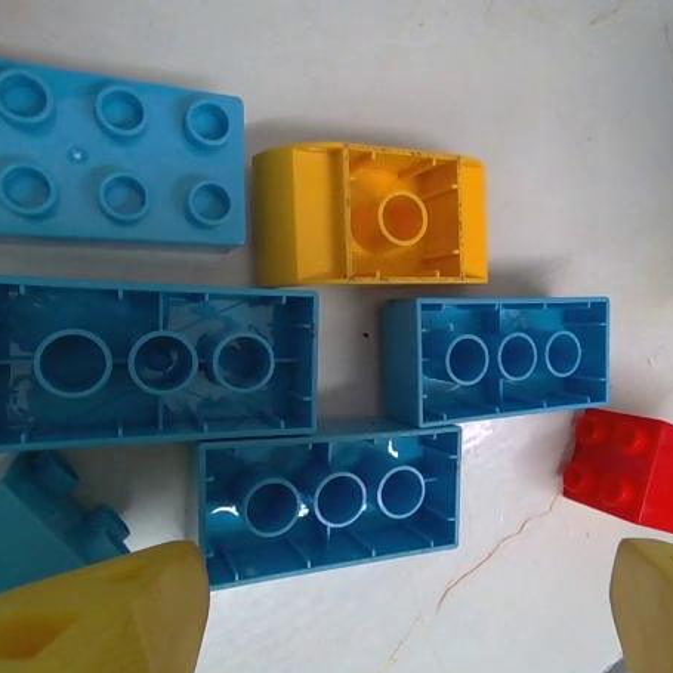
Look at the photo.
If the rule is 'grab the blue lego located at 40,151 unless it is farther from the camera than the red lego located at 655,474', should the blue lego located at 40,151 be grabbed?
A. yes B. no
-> A
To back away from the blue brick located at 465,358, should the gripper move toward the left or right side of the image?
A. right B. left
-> B
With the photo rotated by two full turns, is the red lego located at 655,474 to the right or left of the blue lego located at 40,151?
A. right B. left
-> A
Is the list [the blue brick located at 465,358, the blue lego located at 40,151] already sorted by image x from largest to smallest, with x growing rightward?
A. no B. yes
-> B
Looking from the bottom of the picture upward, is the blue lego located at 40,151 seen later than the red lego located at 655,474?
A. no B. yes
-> B
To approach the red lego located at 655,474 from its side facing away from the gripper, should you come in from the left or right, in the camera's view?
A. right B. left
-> A
